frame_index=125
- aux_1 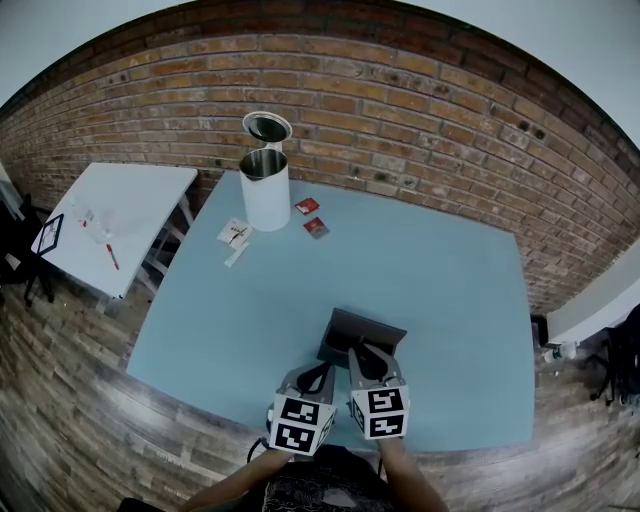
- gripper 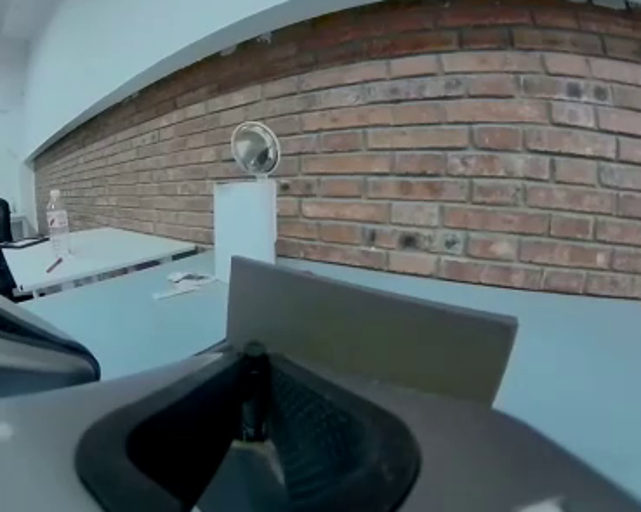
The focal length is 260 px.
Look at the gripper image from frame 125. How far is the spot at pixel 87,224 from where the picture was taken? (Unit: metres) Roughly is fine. 1.29 meters.
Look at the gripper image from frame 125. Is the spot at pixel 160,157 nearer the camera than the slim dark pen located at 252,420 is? No.
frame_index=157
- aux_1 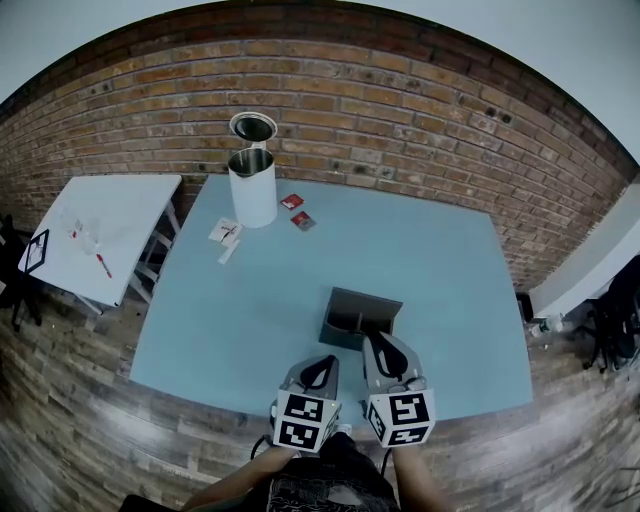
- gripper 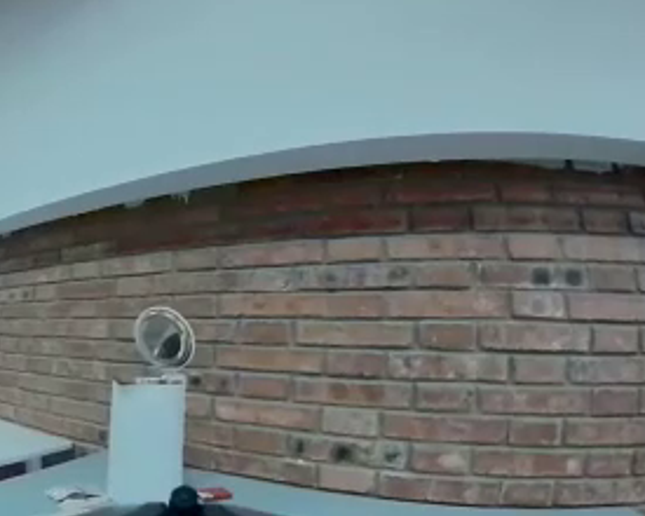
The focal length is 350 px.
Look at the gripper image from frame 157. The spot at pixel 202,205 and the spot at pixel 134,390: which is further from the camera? The spot at pixel 202,205.
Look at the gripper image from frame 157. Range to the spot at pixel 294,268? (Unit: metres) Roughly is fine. 0.75 meters.
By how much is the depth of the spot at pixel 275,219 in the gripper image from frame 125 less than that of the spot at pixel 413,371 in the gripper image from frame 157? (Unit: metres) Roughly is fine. 0.10 meters.
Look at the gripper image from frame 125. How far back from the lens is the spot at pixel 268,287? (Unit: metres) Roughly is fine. 0.15 meters.
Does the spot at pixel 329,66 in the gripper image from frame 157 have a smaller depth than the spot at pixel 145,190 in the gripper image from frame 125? Yes.
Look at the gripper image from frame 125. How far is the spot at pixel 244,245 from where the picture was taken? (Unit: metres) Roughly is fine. 0.51 meters.
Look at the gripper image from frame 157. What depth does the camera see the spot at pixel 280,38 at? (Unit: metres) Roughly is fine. 0.75 meters.
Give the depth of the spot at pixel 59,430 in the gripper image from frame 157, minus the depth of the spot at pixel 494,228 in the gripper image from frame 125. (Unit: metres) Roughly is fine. 0.16 meters.
